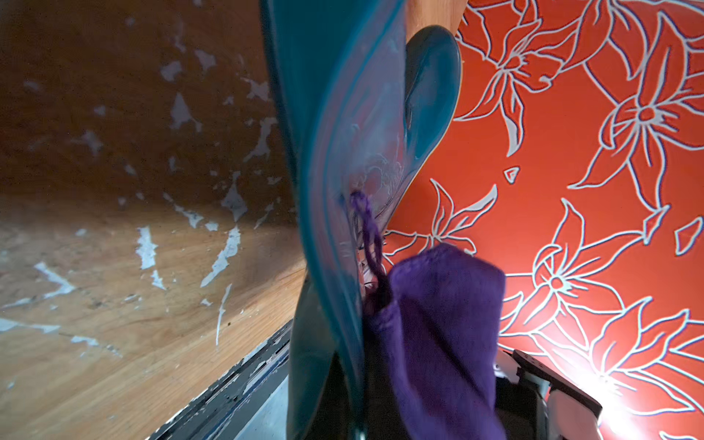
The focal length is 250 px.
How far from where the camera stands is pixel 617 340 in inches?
23.03

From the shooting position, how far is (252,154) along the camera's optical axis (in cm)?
14.7

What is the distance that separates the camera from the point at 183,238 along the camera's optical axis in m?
0.13

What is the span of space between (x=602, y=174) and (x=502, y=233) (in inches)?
9.59

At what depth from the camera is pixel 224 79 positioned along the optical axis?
115mm

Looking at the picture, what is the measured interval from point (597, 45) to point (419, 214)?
21.25 inches

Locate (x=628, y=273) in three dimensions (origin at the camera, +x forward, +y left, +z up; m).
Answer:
(0.568, -0.628, -0.132)

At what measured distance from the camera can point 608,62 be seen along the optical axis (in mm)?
555

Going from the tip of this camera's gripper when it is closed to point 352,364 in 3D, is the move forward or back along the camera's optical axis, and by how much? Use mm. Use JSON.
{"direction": "back", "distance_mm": 21}

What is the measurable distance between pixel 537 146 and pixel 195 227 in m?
0.74

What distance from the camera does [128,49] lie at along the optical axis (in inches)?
3.20

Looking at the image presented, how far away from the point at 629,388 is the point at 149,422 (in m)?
0.93

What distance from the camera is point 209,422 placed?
0.22m

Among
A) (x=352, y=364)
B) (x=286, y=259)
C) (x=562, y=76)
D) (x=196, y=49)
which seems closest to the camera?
(x=352, y=364)

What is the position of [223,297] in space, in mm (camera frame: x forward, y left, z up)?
(171, 92, -55)

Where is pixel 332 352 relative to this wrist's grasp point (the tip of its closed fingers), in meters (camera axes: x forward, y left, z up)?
(-0.014, 0.008, 0.007)

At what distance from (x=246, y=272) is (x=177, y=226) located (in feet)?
0.24

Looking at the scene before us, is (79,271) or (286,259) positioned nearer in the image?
(79,271)

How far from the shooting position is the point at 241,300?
19.1 centimetres

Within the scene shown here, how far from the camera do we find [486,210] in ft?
2.18

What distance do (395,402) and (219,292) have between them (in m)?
0.14

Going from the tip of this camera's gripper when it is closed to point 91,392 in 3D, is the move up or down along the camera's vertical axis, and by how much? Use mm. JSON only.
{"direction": "down", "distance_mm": 26}

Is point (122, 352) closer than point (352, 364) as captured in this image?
No

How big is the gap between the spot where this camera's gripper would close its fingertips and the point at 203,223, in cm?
10.2

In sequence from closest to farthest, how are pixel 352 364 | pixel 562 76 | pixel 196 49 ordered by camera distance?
1. pixel 352 364
2. pixel 196 49
3. pixel 562 76

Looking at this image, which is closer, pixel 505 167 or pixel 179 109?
pixel 179 109

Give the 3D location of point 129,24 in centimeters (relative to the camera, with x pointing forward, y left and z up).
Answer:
(8.0, 7.3, 5.7)
